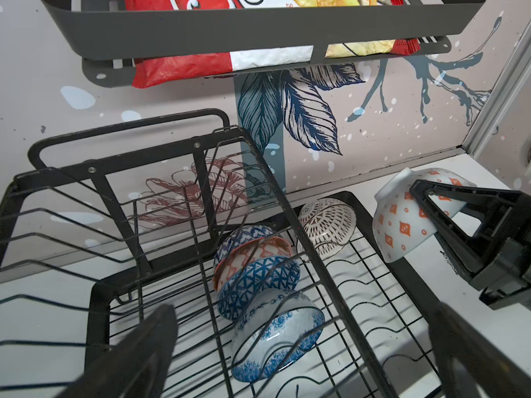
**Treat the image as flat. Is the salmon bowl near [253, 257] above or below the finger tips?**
The salmon bowl near [253, 257] appears above the finger tips in the image.

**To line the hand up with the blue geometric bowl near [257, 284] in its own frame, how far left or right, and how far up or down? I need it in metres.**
You'd move 0.05 metres left and 0.17 metres down.

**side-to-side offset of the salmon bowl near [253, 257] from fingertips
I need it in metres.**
Should be 0.06 metres left.

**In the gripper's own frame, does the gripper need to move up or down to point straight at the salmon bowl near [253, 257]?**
The gripper should go down.

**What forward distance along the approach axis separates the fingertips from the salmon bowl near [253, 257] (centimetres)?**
18 centimetres or so.

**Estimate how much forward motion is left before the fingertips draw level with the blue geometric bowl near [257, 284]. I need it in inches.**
About 6 inches.

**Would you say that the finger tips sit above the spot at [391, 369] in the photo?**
Yes.

